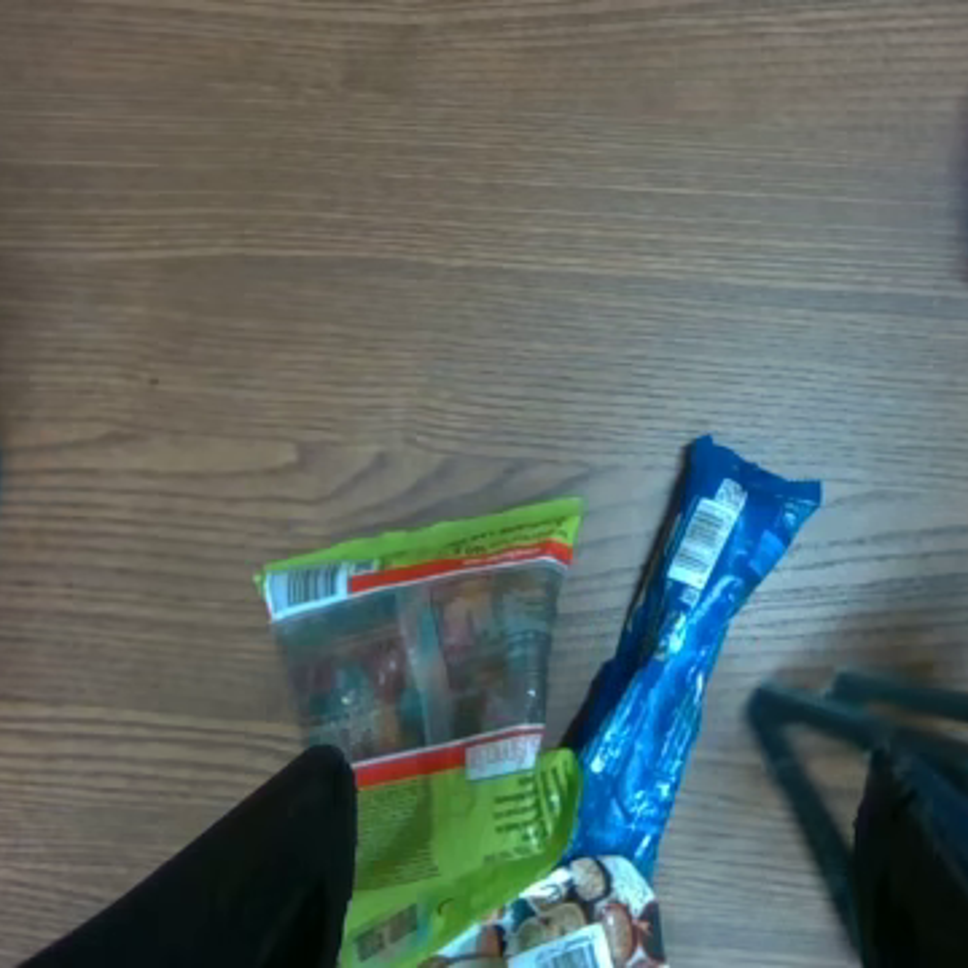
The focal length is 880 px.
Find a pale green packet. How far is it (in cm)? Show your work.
Location: (412, 609)
Opposite edges: (415, 530), (499, 905)
Size in pixels = √((499 − 415)² + (905 − 530)²) = 384 px
Real size ≈ 15.3 cm
Depth = focal length × real size ÷ size in pixels = 880 × 15.3 ÷ 384 = 35.1 cm
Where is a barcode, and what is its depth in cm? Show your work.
Location: (711, 520)
Opposite edges: (685, 582), (719, 503)
Size in pixels = √((719 − 685)² + (582 − 503)²) = 86 px
Real size ≈ 3.5 cm
Depth = focal length × real size ÷ size in pixels = 880 × 3.5 ÷ 86 = 35.8 cm
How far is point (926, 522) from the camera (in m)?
0.40
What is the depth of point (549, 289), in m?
0.41
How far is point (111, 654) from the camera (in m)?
0.38
